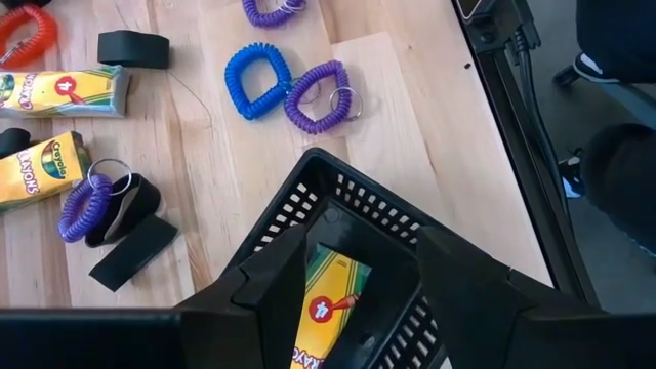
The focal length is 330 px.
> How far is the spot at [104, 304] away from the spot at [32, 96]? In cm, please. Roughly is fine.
15 centimetres
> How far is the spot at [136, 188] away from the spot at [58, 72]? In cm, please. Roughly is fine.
11 centimetres
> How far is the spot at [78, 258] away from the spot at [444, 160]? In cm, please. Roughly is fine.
27 centimetres
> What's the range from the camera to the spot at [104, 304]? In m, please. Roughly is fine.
0.23 metres
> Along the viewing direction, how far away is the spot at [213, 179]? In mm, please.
236 millimetres
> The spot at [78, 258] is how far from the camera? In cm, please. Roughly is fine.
23 centimetres
